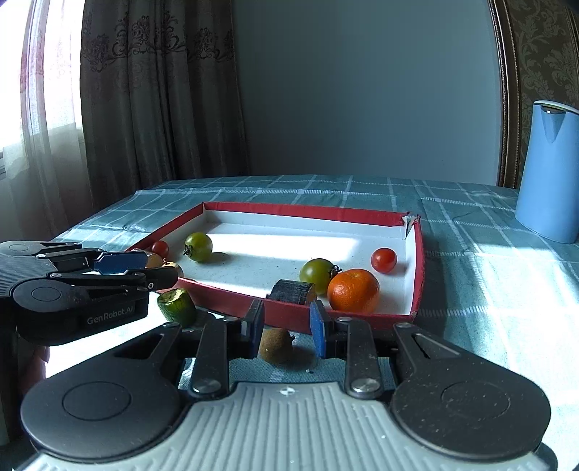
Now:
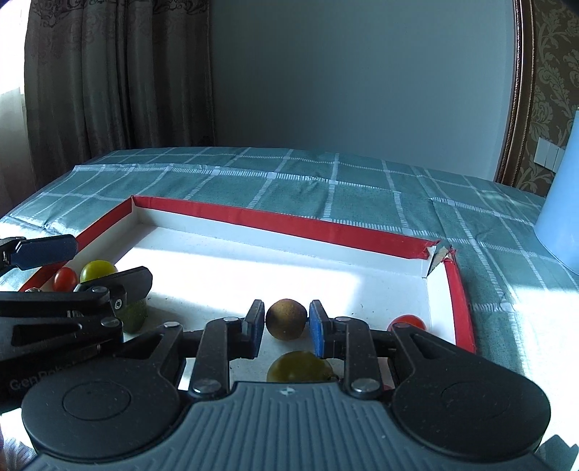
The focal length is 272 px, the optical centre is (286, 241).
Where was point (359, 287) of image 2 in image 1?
[357, 244]
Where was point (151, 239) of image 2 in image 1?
[217, 229]
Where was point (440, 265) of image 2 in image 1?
[412, 227]
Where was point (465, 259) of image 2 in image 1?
[439, 230]
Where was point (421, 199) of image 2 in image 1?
[412, 199]
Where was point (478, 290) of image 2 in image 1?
[446, 245]
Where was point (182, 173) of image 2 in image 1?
[233, 193]
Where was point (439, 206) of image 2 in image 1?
[426, 202]
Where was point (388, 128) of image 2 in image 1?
[400, 153]
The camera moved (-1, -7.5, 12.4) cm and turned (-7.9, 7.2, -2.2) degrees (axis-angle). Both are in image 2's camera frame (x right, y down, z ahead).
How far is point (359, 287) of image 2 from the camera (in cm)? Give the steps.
In image 1: (357, 244)
Lens distortion: small
With the camera's turn undone = (357, 244) rotated by (7.9, -7.2, 2.2) degrees = (322, 209)
Shift in y = 209 - 287 = -78 px
Pixels from centre = 209 - 241 = -32 px
Depth = (focal length · move down - pixels from centre · move ahead) / shift = (272 · (-7.5) - (-32) · 12.4) / (-78) = (-2040 - (-396.8)) / (-78) = -1643.2 / (-78) = 21.1 cm
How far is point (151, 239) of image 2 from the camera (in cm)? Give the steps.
In image 1: (217, 229)
Lens distortion: too large to triangulate
Depth by eye ≈ 25.2 cm
